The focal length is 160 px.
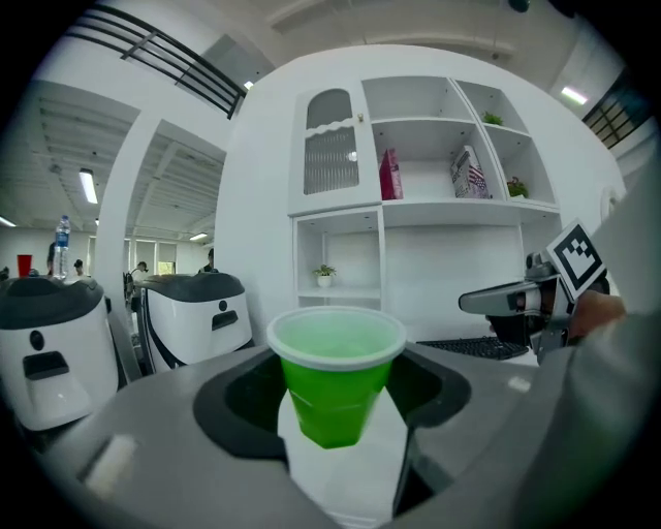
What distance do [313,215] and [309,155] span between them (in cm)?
22.4

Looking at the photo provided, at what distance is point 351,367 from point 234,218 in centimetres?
127.7

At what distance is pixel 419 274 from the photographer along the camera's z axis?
2.020 feet

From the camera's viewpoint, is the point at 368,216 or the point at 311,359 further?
the point at 368,216

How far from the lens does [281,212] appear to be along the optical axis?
861 mm

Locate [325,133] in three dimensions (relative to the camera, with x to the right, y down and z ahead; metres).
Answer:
(-0.023, -0.461, 0.447)

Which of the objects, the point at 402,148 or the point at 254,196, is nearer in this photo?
the point at 402,148

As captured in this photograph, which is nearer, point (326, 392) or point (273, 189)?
point (326, 392)

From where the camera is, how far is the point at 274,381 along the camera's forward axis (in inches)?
3.37

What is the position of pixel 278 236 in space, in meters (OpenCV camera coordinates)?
(-0.315, -0.174, 0.870)

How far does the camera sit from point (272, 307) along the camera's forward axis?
89.9 cm

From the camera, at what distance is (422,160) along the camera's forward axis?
56.7 cm

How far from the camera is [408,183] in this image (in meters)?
0.598

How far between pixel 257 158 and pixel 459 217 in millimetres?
1263

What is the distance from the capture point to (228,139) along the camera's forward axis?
115.8 cm

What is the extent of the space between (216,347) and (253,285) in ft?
1.498

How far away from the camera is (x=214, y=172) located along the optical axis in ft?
4.935

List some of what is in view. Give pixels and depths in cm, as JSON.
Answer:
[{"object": "upright green plastic cup", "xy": [335, 378], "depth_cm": 6.6}]
